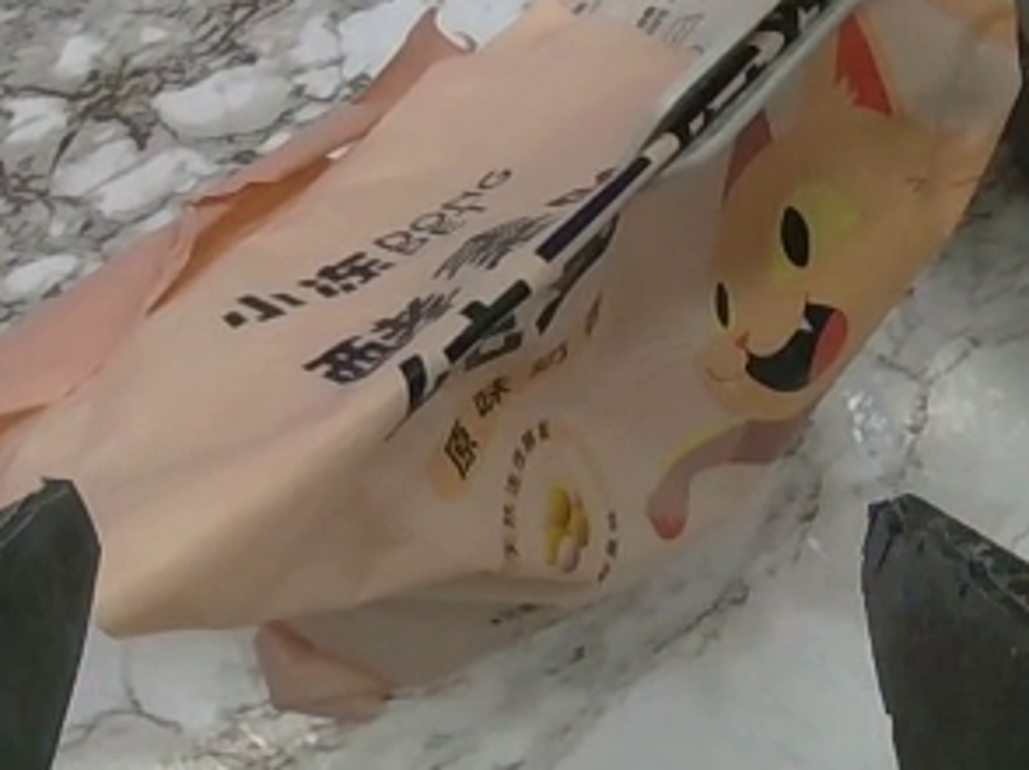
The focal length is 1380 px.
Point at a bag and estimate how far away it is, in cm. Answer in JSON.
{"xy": [502, 334], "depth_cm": 21.2}
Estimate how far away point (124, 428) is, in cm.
21.8
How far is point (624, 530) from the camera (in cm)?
26.8
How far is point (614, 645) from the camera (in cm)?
36.4
